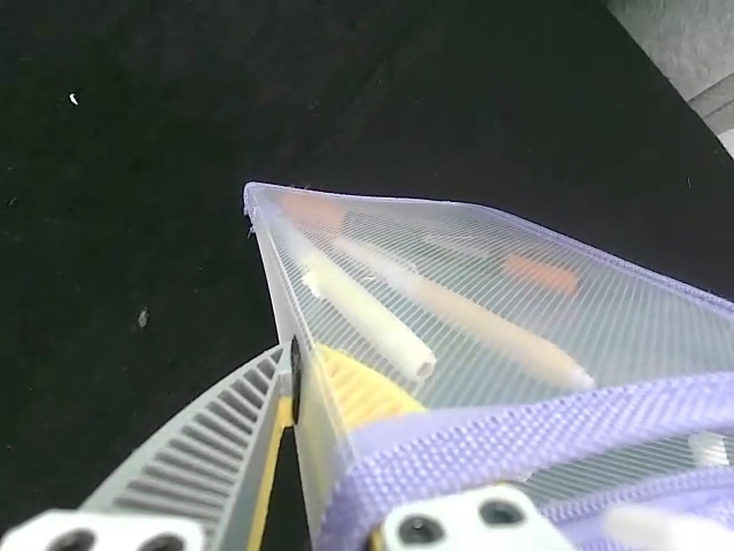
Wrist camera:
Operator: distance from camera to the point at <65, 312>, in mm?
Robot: 280 mm
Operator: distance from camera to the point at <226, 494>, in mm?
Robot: 88 mm
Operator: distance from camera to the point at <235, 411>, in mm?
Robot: 106 mm
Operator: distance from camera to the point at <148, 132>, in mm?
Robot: 302 mm
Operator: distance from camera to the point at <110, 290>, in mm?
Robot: 287 mm
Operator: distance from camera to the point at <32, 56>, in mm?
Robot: 285 mm
